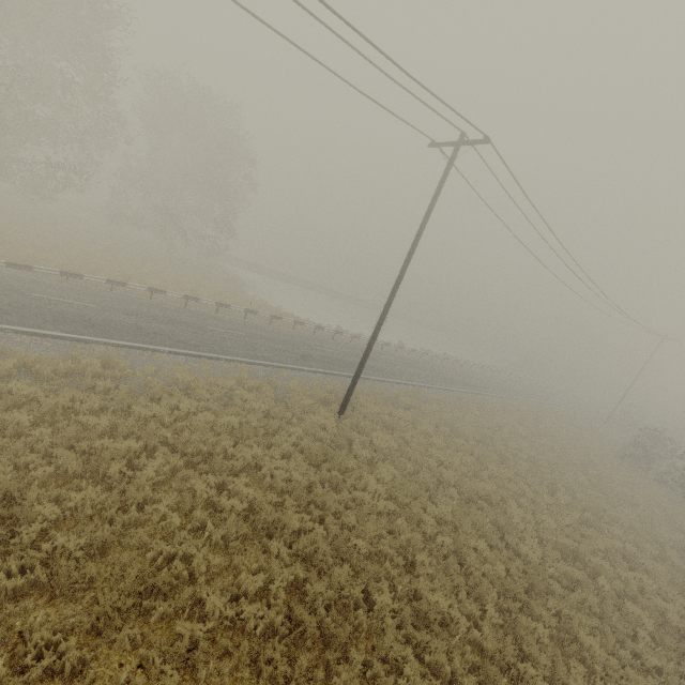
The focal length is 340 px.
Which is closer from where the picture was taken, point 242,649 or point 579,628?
point 242,649

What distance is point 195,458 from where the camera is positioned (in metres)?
9.16

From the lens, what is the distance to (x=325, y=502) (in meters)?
9.32

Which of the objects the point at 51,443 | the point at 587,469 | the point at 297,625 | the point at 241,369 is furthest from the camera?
the point at 587,469

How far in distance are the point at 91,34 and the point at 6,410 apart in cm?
2561

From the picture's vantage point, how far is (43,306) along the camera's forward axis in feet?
45.5

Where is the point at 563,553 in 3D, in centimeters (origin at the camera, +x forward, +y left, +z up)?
(1154, -745, -712)

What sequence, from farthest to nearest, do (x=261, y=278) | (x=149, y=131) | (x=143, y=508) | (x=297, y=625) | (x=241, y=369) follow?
1. (x=261, y=278)
2. (x=149, y=131)
3. (x=241, y=369)
4. (x=143, y=508)
5. (x=297, y=625)

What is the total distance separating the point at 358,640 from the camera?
668 centimetres

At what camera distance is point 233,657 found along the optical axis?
5.65 meters

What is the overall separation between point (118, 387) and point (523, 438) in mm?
22614

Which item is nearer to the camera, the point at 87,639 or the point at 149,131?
the point at 87,639

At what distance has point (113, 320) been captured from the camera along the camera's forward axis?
15.2 metres

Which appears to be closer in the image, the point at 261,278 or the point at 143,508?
the point at 143,508

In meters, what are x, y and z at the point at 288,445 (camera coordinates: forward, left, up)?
(12.04, 1.90, -3.63)

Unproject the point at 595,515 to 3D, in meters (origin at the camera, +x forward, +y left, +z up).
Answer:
(14.95, -11.05, -7.54)

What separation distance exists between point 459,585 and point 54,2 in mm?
33089

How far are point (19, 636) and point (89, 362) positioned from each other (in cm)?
802

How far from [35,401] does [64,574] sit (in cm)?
571

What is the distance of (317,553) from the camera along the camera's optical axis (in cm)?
778
